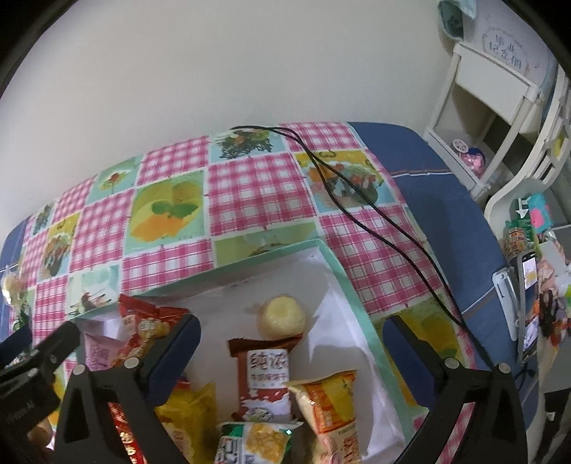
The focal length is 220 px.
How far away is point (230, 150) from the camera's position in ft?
1.00

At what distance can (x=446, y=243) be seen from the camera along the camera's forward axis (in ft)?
0.80

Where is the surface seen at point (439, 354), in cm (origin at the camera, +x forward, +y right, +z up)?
(17.5, 16.1, -11.0)

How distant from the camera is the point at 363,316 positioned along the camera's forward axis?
6.82 inches

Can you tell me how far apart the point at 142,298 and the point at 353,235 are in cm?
23.1

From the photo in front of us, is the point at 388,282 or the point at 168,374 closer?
the point at 168,374

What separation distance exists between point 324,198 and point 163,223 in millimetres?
201

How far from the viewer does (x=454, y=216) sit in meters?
0.27

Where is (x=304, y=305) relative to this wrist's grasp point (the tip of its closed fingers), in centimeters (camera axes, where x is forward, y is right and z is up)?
(7.1, 1.3, -1.4)

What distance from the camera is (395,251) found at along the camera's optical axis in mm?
233

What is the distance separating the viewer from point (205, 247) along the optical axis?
0.746 ft

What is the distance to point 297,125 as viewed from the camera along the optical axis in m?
0.34

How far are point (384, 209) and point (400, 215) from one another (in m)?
0.02

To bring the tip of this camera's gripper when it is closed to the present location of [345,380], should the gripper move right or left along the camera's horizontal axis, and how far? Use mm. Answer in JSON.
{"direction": "right", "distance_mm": 42}

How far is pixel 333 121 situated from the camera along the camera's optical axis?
37.0cm

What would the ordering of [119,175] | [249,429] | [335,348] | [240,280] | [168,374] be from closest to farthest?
[168,374] → [249,429] → [335,348] → [240,280] → [119,175]

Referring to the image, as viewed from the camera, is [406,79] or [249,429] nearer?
[249,429]

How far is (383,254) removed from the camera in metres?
0.23

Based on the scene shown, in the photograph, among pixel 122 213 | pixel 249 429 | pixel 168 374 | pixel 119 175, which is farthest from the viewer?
pixel 119 175

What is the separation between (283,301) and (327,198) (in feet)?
0.49

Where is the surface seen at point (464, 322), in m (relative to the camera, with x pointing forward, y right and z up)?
(0.189, 0.209, -0.085)

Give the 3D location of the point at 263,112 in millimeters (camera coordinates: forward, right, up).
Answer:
(327, -44, 242)

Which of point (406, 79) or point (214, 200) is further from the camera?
point (406, 79)

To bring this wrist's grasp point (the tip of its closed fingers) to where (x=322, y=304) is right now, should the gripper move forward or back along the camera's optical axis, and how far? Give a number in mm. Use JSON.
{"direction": "forward", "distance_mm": 72}

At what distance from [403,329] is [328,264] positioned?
0.394 feet

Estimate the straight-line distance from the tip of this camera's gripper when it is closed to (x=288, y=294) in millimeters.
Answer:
75
